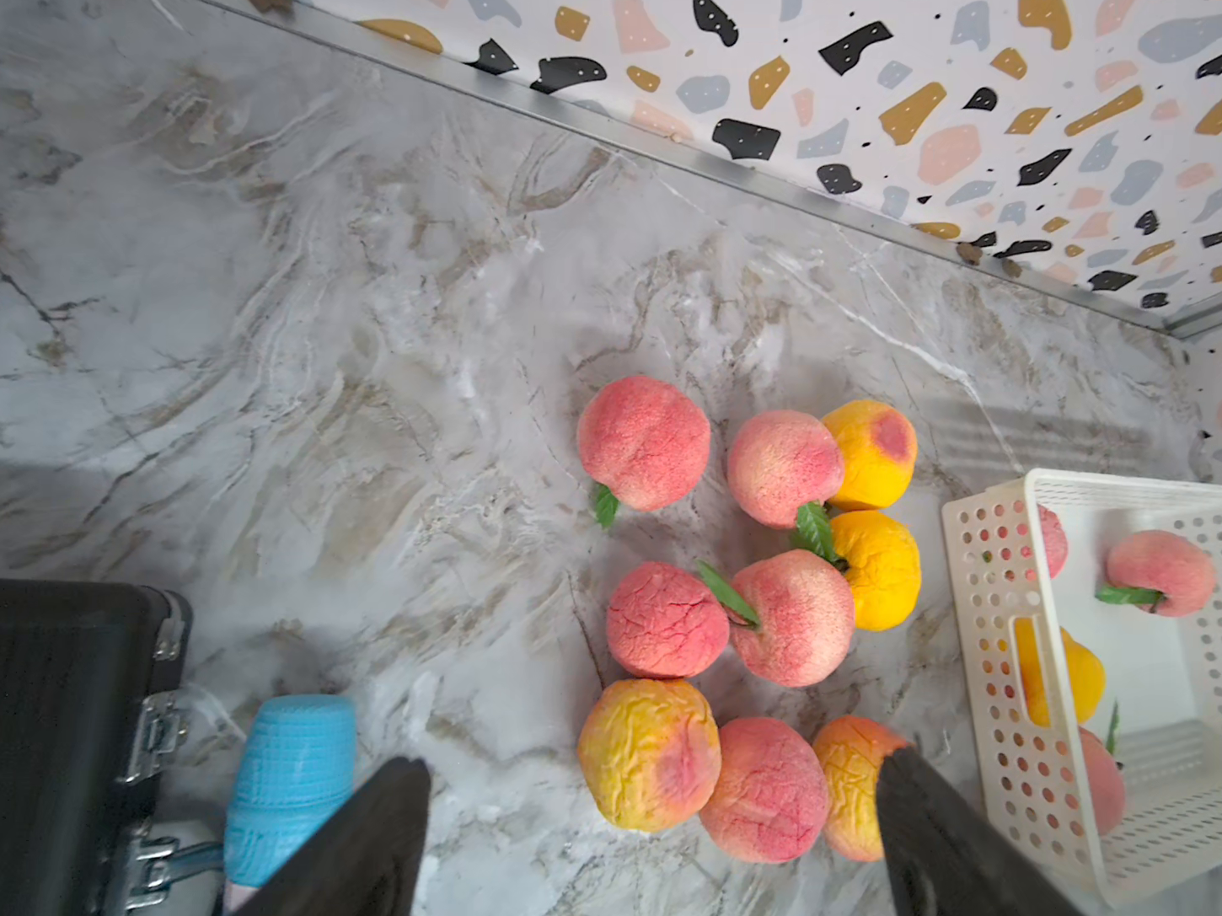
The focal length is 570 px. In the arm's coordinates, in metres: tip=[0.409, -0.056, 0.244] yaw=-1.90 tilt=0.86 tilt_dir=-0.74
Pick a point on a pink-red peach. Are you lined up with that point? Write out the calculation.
Pink-red peach: pixel (643, 426)
Going straight down, the gripper lands at: (468, 691)
Gap right in the picture ~ 0.069 m
Gap up in the picture ~ 0.125 m
Picture right, in the arm's axes = (cos(yaw), sin(yaw)) = (cos(-1.90), sin(-1.90)) = (-0.323, -0.946)
Picture up, in the arm's axes = (-sin(yaw), cos(yaw)) = (0.946, -0.323)
Move = gap right * picture right + gap up * picture up = 0.069 * (-0.323, -0.946) + 0.125 * (0.946, -0.323) = (0.096, -0.106) m
Target = tip + move = (0.409, -0.056) + (0.096, -0.106) = (0.505, -0.162) m
Distance to move = sqrt(0.096**2 + (-0.106)**2) = 0.143 m
Lined up (within 0.02 m)? 0.143 >= 0.02, so no
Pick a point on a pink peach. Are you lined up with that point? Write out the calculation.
Pink peach: pixel (784, 468)
Going straight down, the gripper lands at: (468, 691)
Gap right in the picture ~ 0.159 m
Gap up in the picture ~ 0.113 m
Picture right, in the arm's axes = (cos(yaw), sin(yaw)) = (cos(-1.90), sin(-1.90)) = (-0.323, -0.946)
Picture up, in the arm's axes = (-sin(yaw), cos(yaw)) = (0.946, -0.323)
Move = gap right * picture right + gap up * picture up = 0.159 * (-0.323, -0.946) + 0.113 * (0.946, -0.323) = (0.056, -0.187) m
Target = tip + move = (0.409, -0.056) + (0.056, -0.187) = (0.465, -0.243) m
Distance to move = sqrt(0.056**2 + (-0.187)**2) = 0.195 m
Lined up (within 0.02 m)? 0.195 >= 0.02, so no
